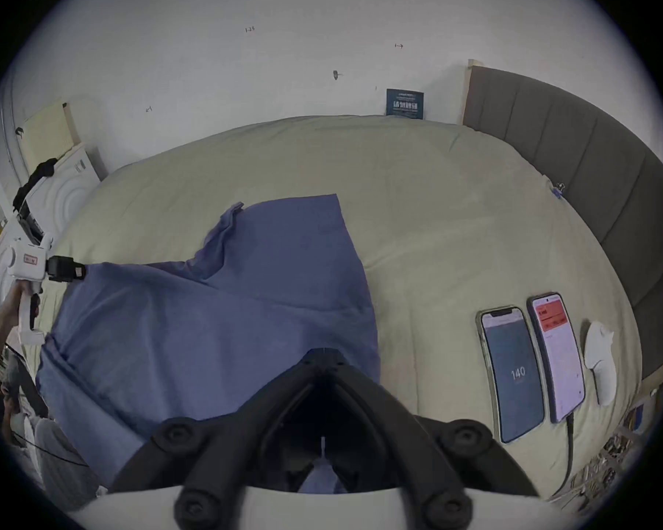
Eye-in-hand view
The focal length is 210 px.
From where this photo was taken, how far away is point 371,215?
0.278 m.

depth from camera for point 300,140
0.495 m.

the camera and point 236,325 less than 0.086 m apart? (yes/no)
No.

Please identify which of point 173,183 and point 268,277 is nearest the camera.
Point 268,277.

Give me the depth of point 487,265.
0.218 m.

Where along the depth axis is point 154,295, counting from the camera?
0.196 m.

Point 154,295 is how far from point 300,140?
0.499 m.

